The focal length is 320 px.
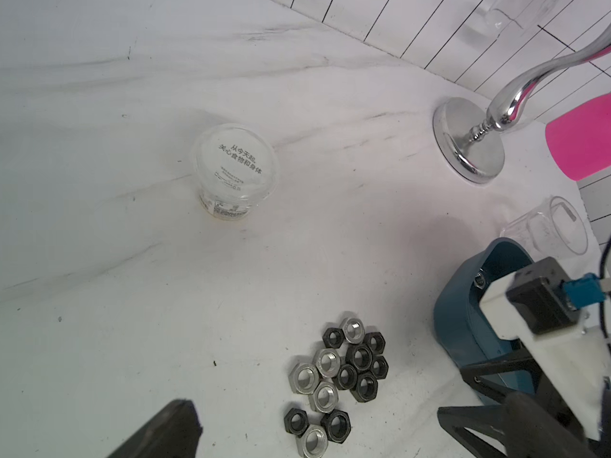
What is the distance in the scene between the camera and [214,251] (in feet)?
1.00

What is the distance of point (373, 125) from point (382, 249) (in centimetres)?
17.5

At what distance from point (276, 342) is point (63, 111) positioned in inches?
10.24

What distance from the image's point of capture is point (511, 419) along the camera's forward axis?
0.270 feet

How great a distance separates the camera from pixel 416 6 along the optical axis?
473 millimetres

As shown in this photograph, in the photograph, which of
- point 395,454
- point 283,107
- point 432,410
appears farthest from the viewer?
point 283,107

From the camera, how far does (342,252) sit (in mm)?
359

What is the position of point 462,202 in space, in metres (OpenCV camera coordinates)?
(0.243, -0.037, 0.473)

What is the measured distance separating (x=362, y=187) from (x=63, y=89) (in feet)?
1.00

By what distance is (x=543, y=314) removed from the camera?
185mm

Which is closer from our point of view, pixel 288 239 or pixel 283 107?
pixel 288 239

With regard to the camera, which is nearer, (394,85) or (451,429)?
(451,429)

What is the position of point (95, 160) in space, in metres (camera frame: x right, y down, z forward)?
(-0.174, -0.054, 0.292)

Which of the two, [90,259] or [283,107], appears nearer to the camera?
[90,259]

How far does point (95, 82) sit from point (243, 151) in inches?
6.14

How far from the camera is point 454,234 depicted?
0.44 m

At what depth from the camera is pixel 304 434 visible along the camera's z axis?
27.4 cm

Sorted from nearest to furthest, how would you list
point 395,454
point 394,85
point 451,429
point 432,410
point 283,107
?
point 451,429, point 395,454, point 432,410, point 283,107, point 394,85

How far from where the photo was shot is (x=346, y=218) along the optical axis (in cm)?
37.7

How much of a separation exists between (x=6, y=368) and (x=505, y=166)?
26.67 inches

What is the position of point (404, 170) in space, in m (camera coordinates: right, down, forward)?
(0.143, -0.078, 0.446)

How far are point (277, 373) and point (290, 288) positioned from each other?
72 mm

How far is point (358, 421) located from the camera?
0.999 ft
